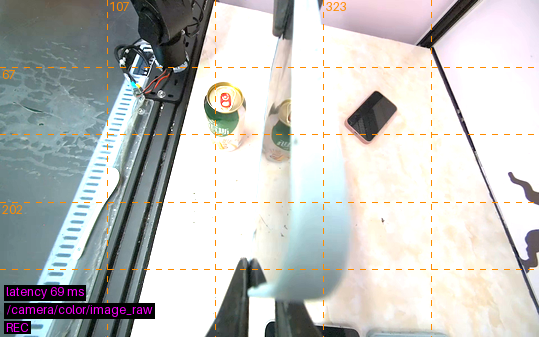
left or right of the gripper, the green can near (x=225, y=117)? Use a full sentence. In this image, the green can near (x=225, y=117) sits on the gripper's left.
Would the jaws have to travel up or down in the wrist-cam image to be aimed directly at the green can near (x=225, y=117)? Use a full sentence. In my own camera frame, to point at the green can near (x=225, y=117) I have to go up.
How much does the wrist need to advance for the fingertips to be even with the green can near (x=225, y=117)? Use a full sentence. Along the tool axis, the green can near (x=225, y=117) sits beyond the tool tip by 8.4 in.
